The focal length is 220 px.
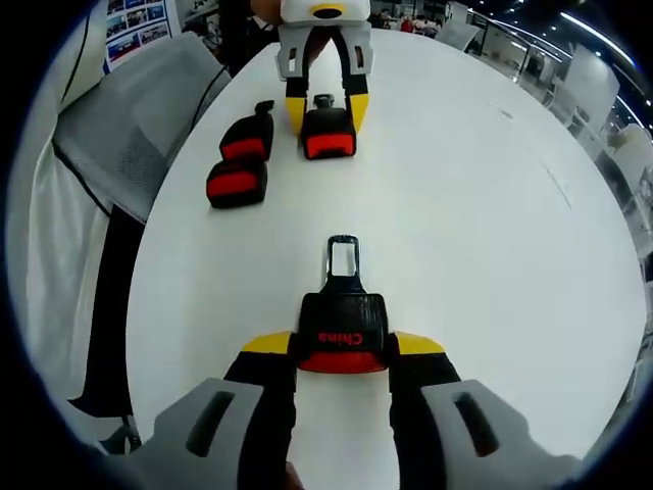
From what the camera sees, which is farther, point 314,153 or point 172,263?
point 314,153

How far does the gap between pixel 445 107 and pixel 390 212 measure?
270 mm

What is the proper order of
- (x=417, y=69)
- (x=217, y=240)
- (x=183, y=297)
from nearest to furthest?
(x=183, y=297), (x=217, y=240), (x=417, y=69)

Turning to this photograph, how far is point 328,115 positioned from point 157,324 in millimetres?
248

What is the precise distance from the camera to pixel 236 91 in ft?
1.064

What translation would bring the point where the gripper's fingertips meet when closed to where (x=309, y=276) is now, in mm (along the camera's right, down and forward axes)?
(-19, -41, 19)

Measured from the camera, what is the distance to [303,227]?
0.540ft

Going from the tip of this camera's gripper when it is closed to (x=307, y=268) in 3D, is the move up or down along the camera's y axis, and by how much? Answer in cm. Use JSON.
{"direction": "up", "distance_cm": 4.5}

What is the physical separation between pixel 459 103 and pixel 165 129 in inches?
20.30

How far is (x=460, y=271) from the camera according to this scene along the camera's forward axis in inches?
5.71

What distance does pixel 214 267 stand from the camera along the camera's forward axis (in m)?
0.147

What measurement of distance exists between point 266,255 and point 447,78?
0.572 meters

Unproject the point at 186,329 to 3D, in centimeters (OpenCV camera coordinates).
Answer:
(-10.7, 6.2, 12.3)

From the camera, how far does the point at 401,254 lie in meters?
0.152

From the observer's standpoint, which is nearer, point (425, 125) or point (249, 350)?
point (249, 350)

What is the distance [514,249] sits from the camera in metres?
0.153

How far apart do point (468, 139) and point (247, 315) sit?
33.4cm

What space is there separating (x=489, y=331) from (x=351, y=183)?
169mm

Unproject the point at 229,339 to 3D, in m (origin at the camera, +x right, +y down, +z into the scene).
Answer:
(-0.068, 0.063, 0.122)

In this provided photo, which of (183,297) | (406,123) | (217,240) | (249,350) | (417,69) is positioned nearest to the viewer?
(249,350)

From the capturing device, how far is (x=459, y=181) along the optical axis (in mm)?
192

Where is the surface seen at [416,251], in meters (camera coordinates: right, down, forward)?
(0.063, 0.005, 0.154)

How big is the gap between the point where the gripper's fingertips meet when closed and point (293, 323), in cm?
3.1

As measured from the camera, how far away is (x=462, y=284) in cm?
14.0

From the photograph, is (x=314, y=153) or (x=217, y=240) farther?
(x=314, y=153)

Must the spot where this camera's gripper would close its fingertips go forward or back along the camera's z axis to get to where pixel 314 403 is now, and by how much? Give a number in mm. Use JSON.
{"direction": "back", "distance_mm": 22}

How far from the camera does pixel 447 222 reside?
0.167m
